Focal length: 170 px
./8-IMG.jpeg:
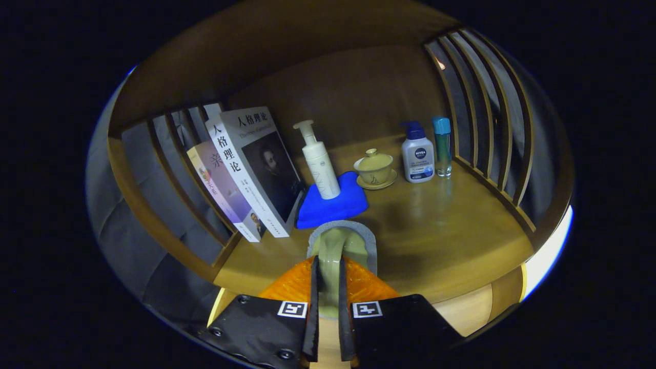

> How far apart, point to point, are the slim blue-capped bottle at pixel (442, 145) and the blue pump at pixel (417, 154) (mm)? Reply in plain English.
Straight-line distance, the slim blue-capped bottle at pixel (442, 145) to the blue pump at pixel (417, 154): 60 millimeters.
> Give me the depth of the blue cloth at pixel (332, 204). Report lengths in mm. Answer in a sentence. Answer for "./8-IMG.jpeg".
The camera is separated from the blue cloth at pixel (332, 204) by 296 millimeters.
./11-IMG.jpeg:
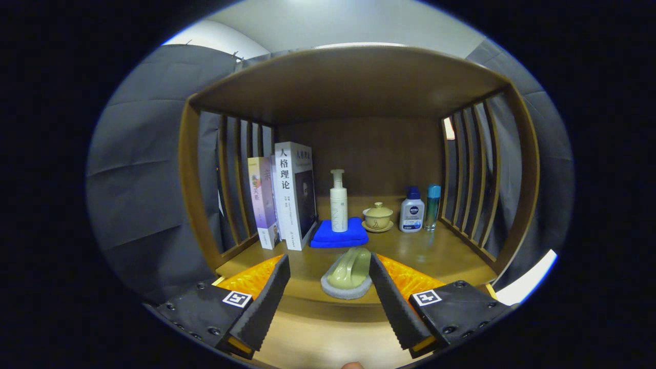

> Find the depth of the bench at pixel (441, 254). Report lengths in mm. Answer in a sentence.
In this image, the depth of the bench at pixel (441, 254) is roughly 276 millimeters.
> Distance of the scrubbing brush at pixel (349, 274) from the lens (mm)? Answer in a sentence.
In camera coordinates, the scrubbing brush at pixel (349, 274) has a depth of 205 millimeters.
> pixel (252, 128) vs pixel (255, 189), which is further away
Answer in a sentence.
Between pixel (252, 128) and pixel (255, 189), the greater distance from the camera belongs to pixel (252, 128).
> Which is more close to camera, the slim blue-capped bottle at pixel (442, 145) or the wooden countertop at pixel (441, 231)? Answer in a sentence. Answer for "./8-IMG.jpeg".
Out of the slim blue-capped bottle at pixel (442, 145) and the wooden countertop at pixel (441, 231), closest to the camera is the wooden countertop.
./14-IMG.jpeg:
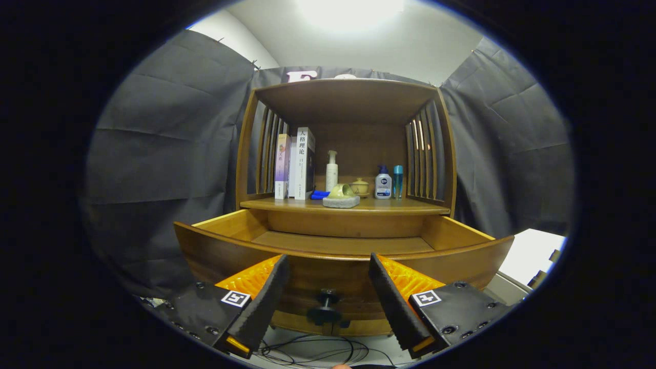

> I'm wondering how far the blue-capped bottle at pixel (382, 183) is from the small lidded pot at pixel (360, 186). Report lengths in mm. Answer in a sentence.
The small lidded pot at pixel (360, 186) and the blue-capped bottle at pixel (382, 183) are 85 millimeters apart.
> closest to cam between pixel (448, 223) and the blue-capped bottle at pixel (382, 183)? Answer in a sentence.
Comparing pixel (448, 223) with the blue-capped bottle at pixel (382, 183), the nearer to the camera is pixel (448, 223).
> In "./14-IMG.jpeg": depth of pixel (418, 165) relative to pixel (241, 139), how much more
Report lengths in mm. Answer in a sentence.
The depth of pixel (418, 165) minus the depth of pixel (241, 139) comes out to 180 millimeters.
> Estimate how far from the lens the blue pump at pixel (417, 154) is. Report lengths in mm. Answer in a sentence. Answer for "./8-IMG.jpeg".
The z-distance from the camera to the blue pump at pixel (417, 154) is 271 millimeters.
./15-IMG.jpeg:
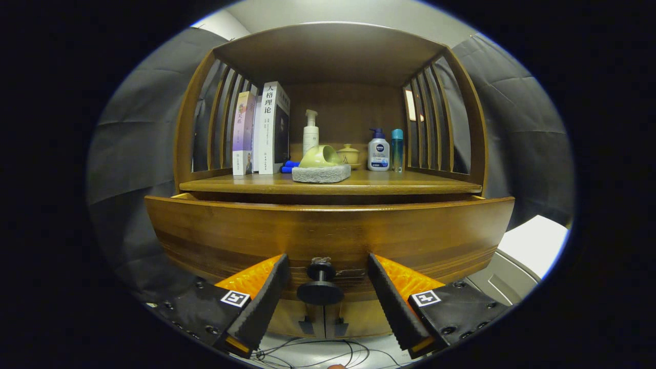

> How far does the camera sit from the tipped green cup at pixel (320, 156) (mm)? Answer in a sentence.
From where the picture was taken, the tipped green cup at pixel (320, 156) is about 227 millimeters away.
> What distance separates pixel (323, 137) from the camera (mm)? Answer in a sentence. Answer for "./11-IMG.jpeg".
Pixel (323, 137) sits 481 millimeters from the camera.
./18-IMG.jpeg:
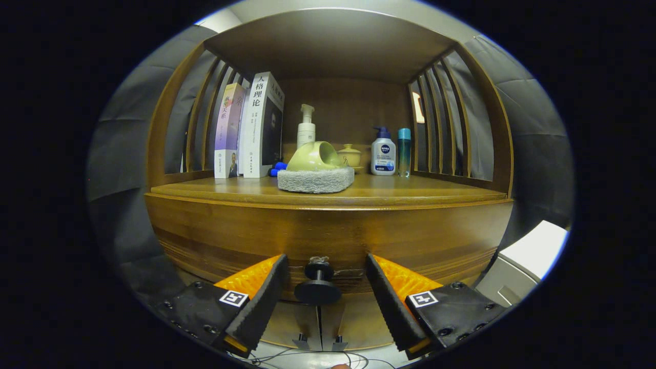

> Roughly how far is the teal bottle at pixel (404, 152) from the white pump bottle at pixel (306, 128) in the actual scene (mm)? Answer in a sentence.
The teal bottle at pixel (404, 152) and the white pump bottle at pixel (306, 128) sit about 249 millimeters from each other.
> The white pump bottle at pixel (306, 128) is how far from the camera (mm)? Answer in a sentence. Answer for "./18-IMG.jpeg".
The white pump bottle at pixel (306, 128) appears at a camera distance of 358 millimeters.
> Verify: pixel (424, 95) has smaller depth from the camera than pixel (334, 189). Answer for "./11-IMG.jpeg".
Yes.
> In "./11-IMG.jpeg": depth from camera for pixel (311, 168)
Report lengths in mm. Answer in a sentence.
Seen from the camera, pixel (311, 168) lies at a depth of 448 millimeters.
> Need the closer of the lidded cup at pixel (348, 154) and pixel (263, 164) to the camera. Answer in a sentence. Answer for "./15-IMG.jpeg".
Looking at the lidded cup at pixel (348, 154) and pixel (263, 164), what sits nearer the lens is pixel (263, 164).
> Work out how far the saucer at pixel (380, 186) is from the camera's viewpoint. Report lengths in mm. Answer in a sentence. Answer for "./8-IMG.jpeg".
Relative to the camera, the saucer at pixel (380, 186) sits at a depth of 319 millimeters.
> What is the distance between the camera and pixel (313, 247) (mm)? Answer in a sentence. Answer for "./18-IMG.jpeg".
The camera sees pixel (313, 247) at a depth of 141 millimeters.
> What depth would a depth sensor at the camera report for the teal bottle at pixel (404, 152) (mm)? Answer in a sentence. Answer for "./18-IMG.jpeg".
In camera coordinates, the teal bottle at pixel (404, 152) has a depth of 389 millimeters.
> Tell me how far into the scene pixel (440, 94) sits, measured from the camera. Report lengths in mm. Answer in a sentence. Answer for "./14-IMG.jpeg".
Judging by eye, pixel (440, 94) is 312 millimeters from the camera.
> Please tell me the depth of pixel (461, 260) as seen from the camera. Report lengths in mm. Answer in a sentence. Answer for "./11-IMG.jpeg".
In camera coordinates, pixel (461, 260) has a depth of 232 millimeters.
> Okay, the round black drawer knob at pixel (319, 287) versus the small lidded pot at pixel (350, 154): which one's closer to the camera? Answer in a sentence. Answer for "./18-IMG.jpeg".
Of the small lidded pot at pixel (350, 154) and the round black drawer knob at pixel (319, 287), the one nearer the lens is the round black drawer knob.
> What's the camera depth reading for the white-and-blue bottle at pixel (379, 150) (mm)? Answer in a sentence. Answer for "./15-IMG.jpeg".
Looking through the camera, the white-and-blue bottle at pixel (379, 150) is about 437 millimeters away.
